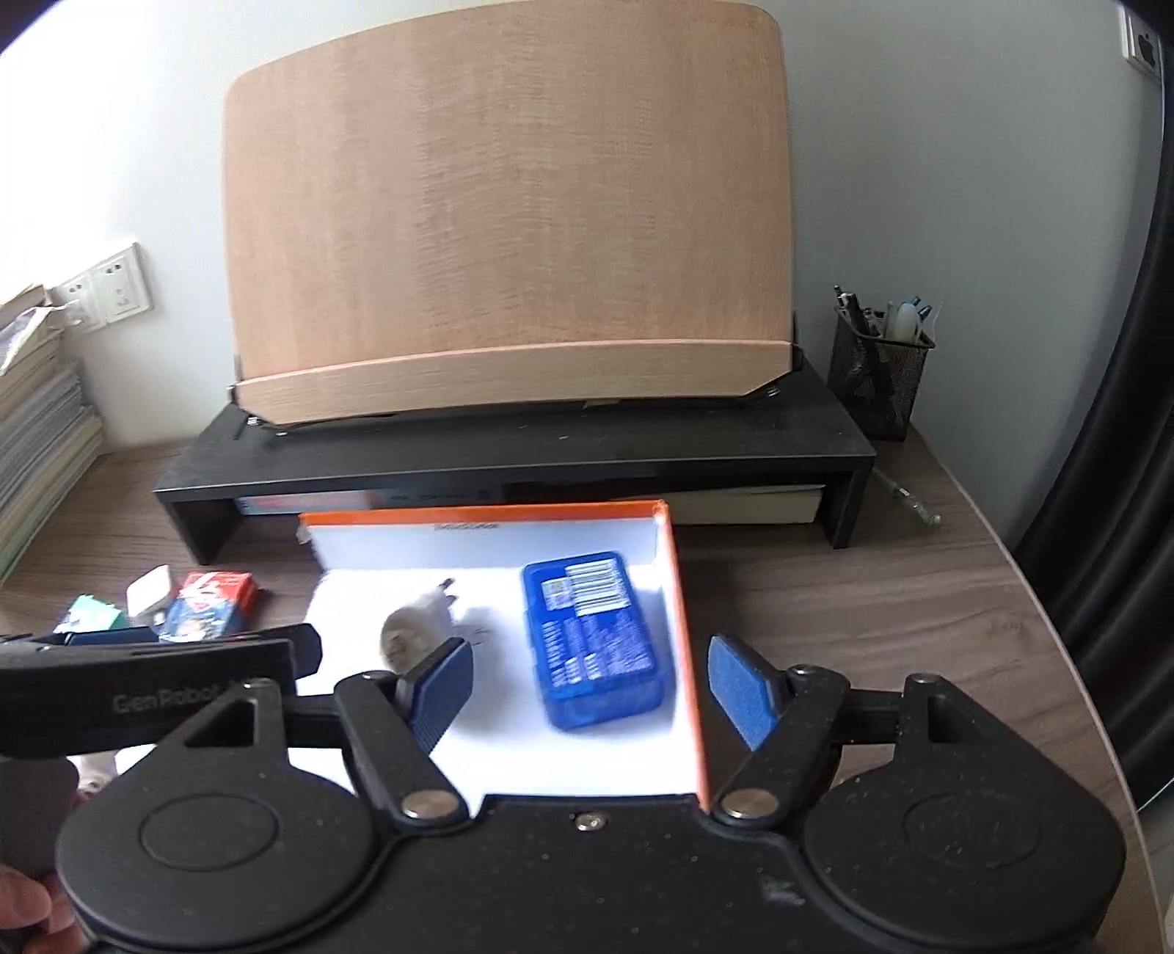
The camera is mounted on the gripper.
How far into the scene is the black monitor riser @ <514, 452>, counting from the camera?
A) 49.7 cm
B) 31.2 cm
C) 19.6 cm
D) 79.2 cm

B

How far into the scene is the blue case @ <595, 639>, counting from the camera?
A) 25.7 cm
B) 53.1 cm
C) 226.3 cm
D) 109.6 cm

A

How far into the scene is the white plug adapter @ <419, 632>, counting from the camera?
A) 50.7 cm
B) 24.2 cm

B

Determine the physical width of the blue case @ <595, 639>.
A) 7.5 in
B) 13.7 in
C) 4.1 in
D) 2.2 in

D

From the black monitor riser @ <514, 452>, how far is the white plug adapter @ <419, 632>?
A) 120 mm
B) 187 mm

A

